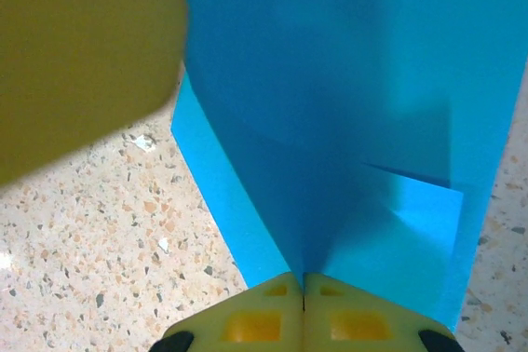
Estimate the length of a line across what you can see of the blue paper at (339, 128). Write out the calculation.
Real size ≈ 9.7 cm
Endpoints: (172, 128), (507, 128)
Size in pixels = 507 - 172 = 335 px
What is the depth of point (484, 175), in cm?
8.6
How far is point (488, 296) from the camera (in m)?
0.09
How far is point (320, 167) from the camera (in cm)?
10.1
